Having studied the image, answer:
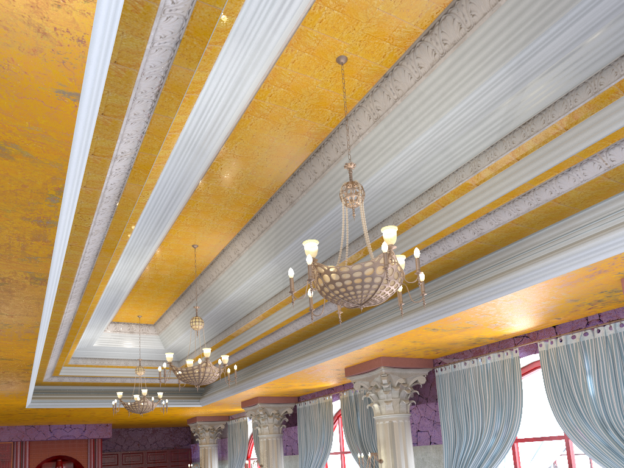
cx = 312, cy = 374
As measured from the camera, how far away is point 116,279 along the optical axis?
7.40m

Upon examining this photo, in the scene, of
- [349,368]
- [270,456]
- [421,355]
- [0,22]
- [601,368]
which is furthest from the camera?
[270,456]

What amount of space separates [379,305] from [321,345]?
1413 millimetres

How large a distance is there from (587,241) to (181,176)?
12.0 ft

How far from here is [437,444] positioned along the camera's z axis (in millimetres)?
8472

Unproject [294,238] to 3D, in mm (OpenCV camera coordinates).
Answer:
(-224, -1689, 6495)

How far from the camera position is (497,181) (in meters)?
4.51

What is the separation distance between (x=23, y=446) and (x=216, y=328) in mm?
9463

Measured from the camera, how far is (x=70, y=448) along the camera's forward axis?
1647 cm

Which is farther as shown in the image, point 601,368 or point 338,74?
point 601,368

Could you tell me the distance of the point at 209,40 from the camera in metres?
2.65

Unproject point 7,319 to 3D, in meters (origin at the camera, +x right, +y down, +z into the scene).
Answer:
(-2.88, -0.52, 4.92)

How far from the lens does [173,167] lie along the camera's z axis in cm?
471

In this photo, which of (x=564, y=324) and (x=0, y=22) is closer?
(x=0, y=22)

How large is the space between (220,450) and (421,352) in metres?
10.9

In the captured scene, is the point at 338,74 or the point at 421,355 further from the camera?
the point at 421,355

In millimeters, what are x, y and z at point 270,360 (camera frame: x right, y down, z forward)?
(-820, -276, 10409)

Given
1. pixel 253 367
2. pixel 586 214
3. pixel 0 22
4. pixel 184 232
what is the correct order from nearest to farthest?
pixel 0 22 → pixel 586 214 → pixel 184 232 → pixel 253 367

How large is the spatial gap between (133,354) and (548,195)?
989 centimetres

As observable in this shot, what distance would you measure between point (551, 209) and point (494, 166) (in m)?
0.66

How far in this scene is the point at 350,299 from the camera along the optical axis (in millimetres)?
3810

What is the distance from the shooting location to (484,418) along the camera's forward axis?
748 cm

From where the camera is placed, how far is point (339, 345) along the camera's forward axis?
301 inches
